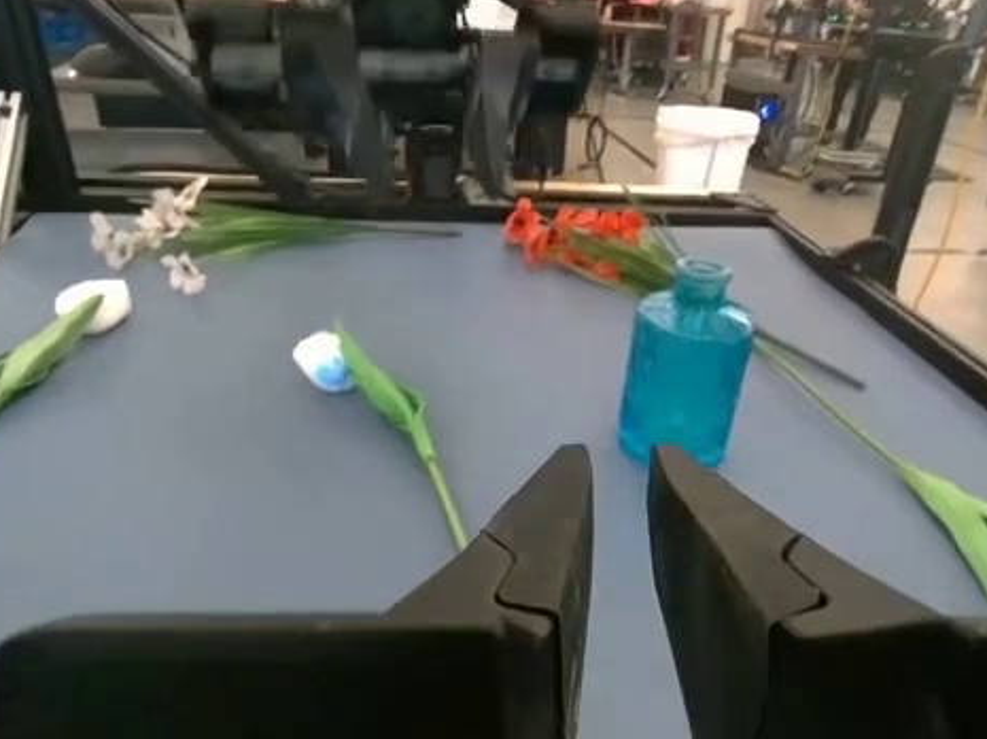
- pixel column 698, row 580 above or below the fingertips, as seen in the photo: below
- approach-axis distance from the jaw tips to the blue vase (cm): 23.7
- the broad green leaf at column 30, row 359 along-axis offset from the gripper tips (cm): 26.7
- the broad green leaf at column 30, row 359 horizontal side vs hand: left
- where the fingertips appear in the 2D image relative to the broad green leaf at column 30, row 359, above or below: below
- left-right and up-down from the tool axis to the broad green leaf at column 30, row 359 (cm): left: 31.2; down: 8.1
